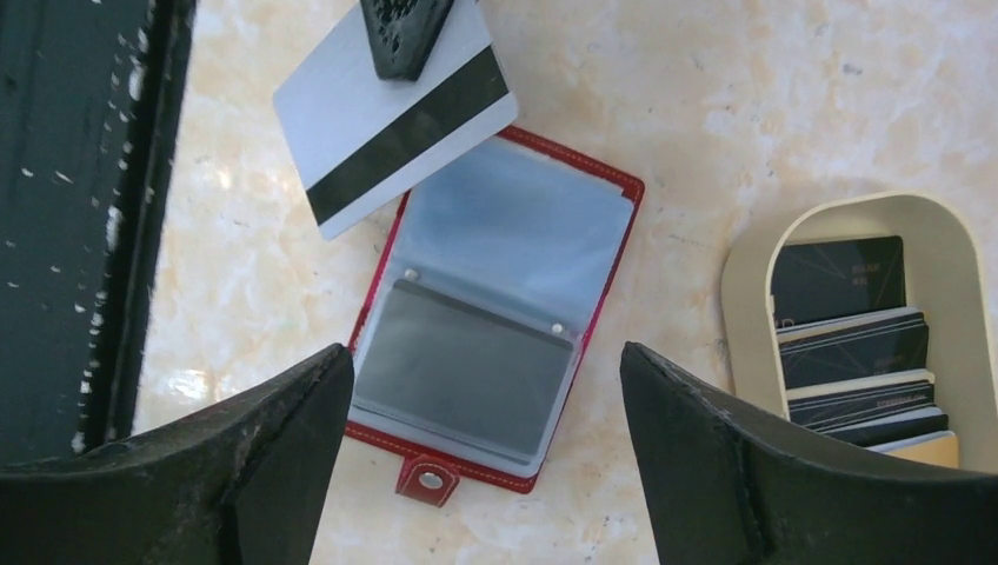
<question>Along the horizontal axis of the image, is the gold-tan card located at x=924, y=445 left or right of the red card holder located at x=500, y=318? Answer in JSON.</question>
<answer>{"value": "right"}</answer>
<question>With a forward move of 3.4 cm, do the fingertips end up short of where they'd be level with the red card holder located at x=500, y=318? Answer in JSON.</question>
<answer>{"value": true}</answer>
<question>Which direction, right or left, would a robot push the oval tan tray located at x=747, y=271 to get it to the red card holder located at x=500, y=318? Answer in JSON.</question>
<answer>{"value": "left"}</answer>
